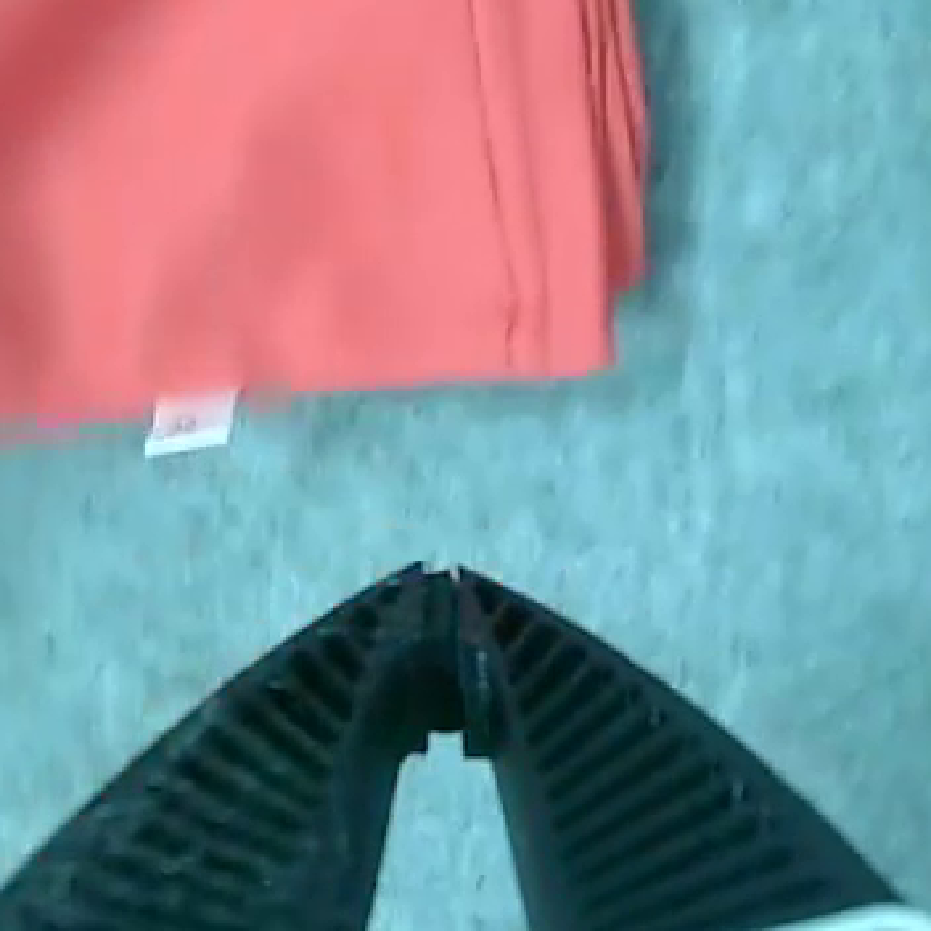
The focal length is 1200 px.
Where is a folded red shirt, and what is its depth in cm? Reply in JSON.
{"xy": [149, 88], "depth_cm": 21.3}
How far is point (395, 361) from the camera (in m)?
0.225
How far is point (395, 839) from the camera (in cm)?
26.2
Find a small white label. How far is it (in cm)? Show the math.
Pixel: (186, 424)
Edge pixels: (149, 431), (231, 421)
Size in pixels = sqrt((231 - 149)^2 + (431 - 421)^2) = 83 px
Real size: about 1.6 cm
Depth = focal length * real size / size in pixels = 1200 * 1.6 / 83 = 23.1 cm
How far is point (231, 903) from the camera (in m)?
0.084
